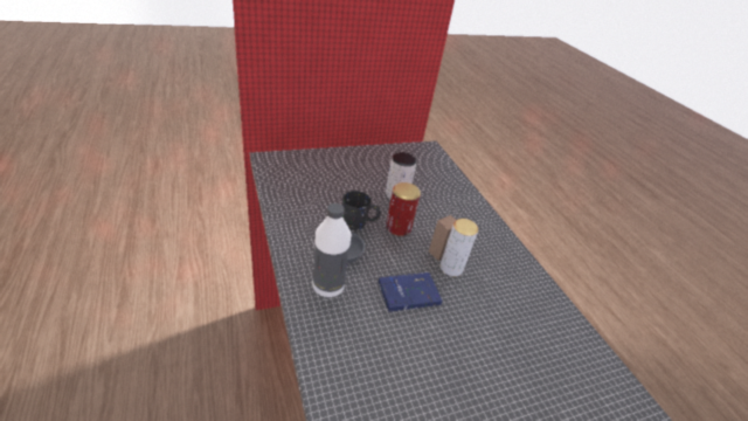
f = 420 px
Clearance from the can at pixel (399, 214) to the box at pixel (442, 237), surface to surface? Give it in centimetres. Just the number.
6.9
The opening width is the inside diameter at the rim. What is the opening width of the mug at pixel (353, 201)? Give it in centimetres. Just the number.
6.6
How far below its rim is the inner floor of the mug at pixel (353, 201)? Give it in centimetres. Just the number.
7.0
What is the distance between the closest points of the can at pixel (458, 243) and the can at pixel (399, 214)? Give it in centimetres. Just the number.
11.3
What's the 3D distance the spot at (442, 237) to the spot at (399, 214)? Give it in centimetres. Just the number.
11.7
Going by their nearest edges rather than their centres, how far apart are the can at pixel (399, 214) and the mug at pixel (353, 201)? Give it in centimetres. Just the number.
1.8
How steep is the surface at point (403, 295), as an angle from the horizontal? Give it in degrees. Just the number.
0
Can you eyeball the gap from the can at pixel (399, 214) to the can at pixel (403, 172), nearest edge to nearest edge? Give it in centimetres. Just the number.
7.4
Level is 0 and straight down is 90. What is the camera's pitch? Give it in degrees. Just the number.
38
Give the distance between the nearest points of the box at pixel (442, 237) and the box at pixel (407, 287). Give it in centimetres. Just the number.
6.1
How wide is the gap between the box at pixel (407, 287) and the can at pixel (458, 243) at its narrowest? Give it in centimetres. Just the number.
3.9
